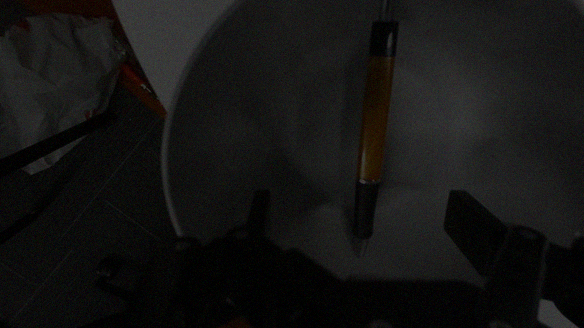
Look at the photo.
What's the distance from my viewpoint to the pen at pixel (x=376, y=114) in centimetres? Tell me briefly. About 15.9 centimetres.
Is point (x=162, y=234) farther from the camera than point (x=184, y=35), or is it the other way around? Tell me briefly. Point (x=162, y=234) is further.
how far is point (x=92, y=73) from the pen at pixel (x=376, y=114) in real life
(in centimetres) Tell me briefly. My estimate is 79.6 centimetres.
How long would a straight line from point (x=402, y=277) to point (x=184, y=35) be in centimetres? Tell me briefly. That's roughly 17.0 centimetres.
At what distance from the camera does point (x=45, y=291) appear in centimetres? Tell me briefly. The camera is 119.5 centimetres from point (x=45, y=291).
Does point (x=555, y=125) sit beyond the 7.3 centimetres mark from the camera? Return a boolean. true
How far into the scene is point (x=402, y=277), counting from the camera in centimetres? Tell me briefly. 18.2 centimetres from the camera.
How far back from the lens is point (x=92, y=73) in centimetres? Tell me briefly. Approximately 75.6 centimetres.
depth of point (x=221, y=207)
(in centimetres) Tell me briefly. I'd estimate 14.6 centimetres.
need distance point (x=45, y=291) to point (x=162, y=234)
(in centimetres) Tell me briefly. approx 53.0 centimetres
